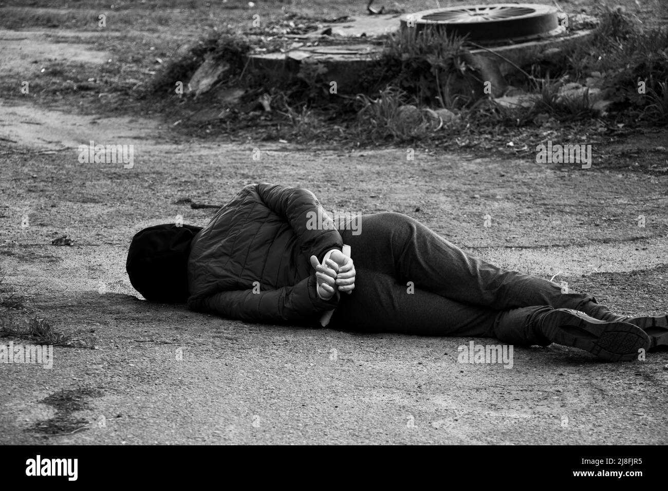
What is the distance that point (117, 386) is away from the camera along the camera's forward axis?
2.86 m

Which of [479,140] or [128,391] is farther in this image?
[479,140]

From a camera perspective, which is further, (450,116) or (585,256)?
(450,116)

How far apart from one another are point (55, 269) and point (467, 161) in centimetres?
354

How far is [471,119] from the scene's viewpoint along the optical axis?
24.8ft

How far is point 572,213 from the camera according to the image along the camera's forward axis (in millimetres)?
5441

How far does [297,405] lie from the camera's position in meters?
2.76

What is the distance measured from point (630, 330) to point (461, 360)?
64 cm

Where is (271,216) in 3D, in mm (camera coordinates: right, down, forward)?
(-278, -129, 3635)

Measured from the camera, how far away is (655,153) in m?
6.43

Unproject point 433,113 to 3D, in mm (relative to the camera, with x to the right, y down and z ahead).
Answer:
(931, -1233, 7602)

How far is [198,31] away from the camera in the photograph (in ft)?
40.4

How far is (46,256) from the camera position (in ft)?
15.7

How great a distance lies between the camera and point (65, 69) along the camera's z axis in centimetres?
1050

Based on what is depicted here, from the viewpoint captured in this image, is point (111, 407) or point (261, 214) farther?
point (261, 214)

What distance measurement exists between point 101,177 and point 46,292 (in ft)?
8.69

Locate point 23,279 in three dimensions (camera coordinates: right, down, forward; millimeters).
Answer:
(-1642, 181, 4312)

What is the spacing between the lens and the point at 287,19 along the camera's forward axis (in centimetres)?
1110

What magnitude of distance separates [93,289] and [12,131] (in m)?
4.40

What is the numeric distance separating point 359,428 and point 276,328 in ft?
3.35

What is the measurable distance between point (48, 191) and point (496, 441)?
15.2 ft
